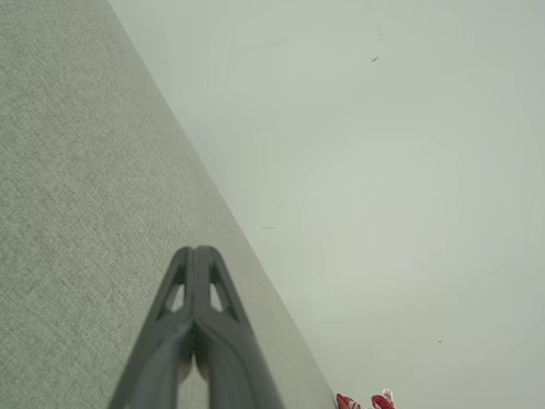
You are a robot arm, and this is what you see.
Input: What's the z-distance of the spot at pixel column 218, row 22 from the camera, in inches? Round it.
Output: It's roughly 18 in from the lens.
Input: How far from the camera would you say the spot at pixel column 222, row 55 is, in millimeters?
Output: The depth is 461 mm.
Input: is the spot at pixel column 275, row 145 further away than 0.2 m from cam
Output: yes
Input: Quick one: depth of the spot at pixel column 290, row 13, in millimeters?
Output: Maybe 440 mm.
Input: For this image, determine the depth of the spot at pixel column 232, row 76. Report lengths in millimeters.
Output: Depth: 472 mm.
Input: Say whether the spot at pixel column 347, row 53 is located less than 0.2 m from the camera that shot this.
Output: no
